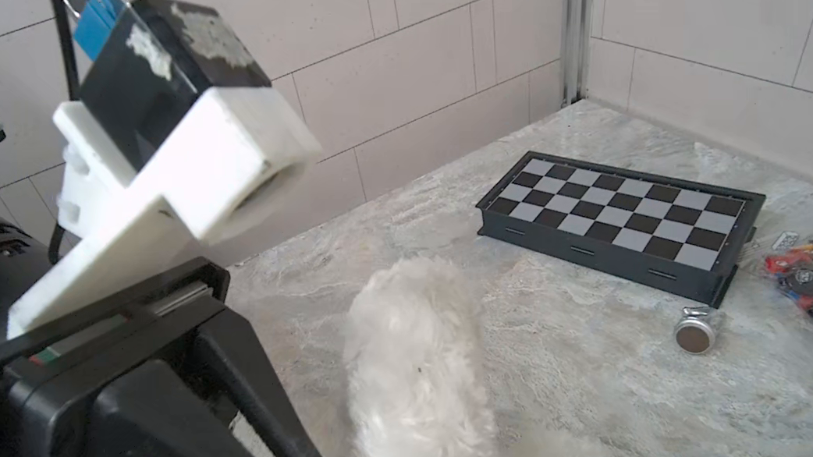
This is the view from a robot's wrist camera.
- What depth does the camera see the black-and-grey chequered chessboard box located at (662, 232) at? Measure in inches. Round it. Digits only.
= 20
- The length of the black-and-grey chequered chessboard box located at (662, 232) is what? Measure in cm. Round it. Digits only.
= 24
